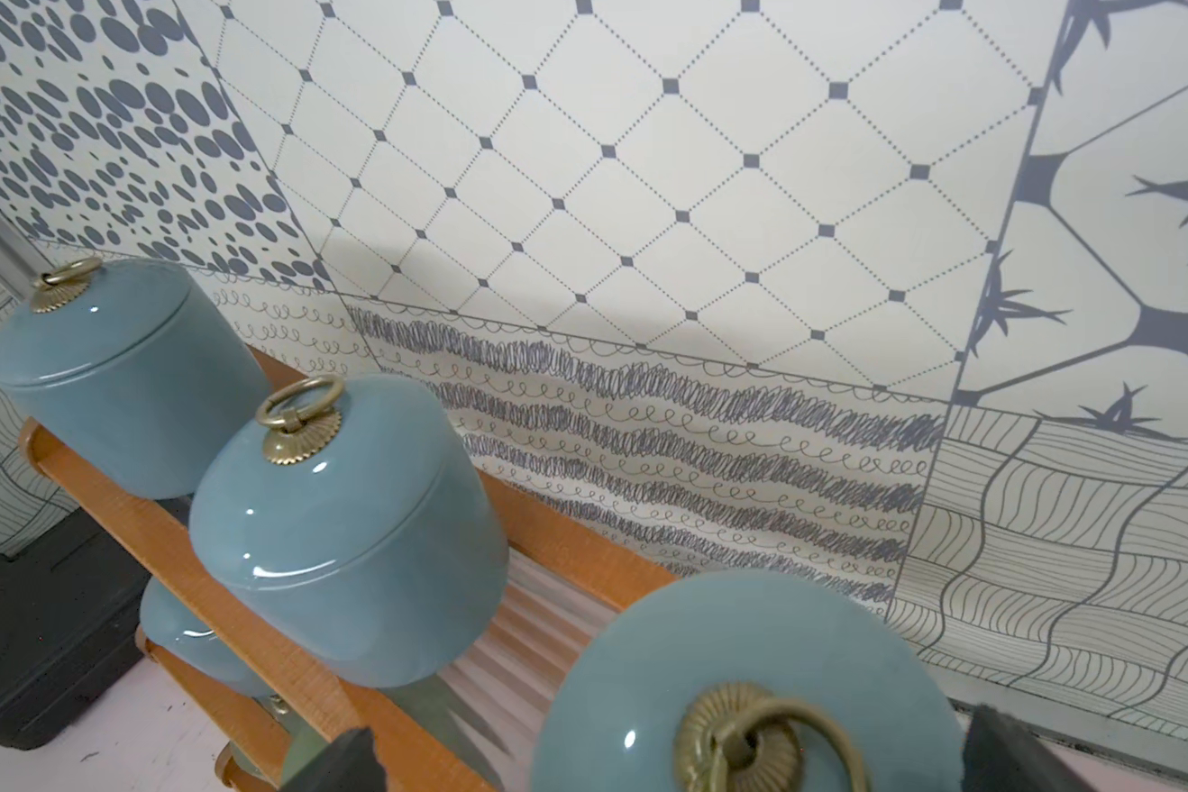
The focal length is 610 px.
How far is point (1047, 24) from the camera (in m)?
0.192
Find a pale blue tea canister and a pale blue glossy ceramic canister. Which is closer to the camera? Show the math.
Pale blue tea canister: pixel (344, 522), depth: about 16.4 cm
Pale blue glossy ceramic canister: pixel (115, 357), depth: about 23.3 cm
Compare the depths: 16.4 < 23.3
Answer: pale blue tea canister
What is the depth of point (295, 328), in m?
0.492
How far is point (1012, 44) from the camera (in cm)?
19.9
